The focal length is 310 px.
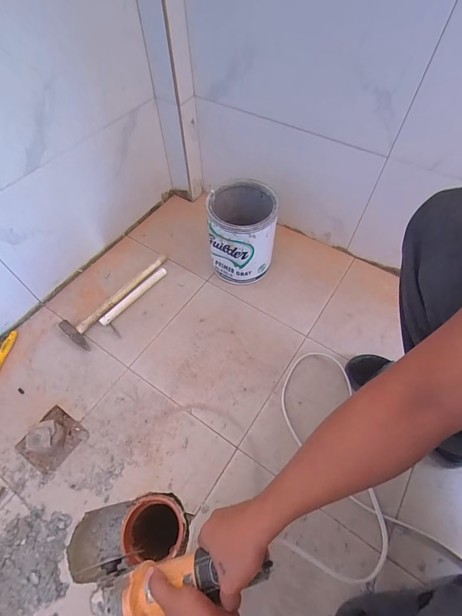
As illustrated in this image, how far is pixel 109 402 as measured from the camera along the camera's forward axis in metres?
0.685

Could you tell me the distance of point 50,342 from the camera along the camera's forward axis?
0.776 m

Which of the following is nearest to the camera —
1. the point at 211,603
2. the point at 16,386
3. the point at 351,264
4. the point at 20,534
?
the point at 211,603

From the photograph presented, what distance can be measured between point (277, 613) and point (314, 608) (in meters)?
0.061

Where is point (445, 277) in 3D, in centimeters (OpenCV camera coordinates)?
(26.0, -3.7, 37.3)

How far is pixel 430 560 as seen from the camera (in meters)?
0.531

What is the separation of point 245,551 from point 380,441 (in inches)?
8.36

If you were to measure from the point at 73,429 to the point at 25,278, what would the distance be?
1.267 ft

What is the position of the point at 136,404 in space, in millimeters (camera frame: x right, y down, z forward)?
(-207, 210, 679)

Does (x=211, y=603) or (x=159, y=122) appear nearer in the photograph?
(x=211, y=603)

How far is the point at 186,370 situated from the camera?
2.349 ft

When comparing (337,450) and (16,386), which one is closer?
(337,450)

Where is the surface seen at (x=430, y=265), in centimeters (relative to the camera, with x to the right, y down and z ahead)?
(24.2, -5.2, 37.3)

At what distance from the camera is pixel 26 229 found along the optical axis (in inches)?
27.79

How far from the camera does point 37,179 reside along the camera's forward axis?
678mm

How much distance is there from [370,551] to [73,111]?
104.8cm

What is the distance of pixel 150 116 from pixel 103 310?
0.576 metres

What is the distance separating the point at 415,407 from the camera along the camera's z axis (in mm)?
304

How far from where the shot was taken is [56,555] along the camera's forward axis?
0.537 metres

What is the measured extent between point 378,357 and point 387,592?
0.410 metres

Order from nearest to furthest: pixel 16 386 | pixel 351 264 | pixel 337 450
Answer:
pixel 337 450
pixel 16 386
pixel 351 264

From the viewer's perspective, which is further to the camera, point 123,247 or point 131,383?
point 123,247

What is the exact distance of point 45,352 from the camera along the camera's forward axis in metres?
0.758
